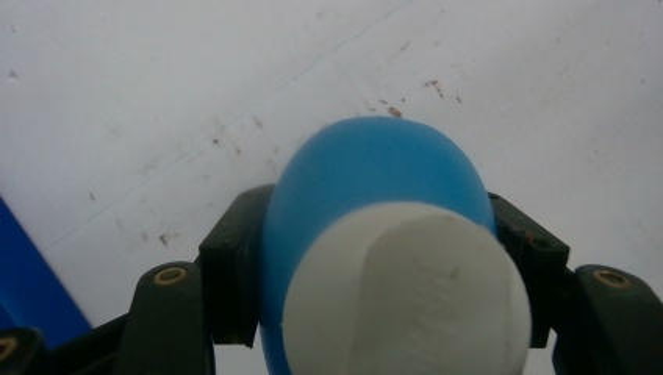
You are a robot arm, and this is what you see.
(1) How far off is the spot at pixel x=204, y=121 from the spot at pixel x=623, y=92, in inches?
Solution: 11.4 in
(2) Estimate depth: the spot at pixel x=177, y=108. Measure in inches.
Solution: 9.2 in
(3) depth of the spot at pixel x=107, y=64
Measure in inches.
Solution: 9.3 in
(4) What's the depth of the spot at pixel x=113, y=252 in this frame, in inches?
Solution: 9.2 in
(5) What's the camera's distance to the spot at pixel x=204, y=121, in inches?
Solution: 9.2 in
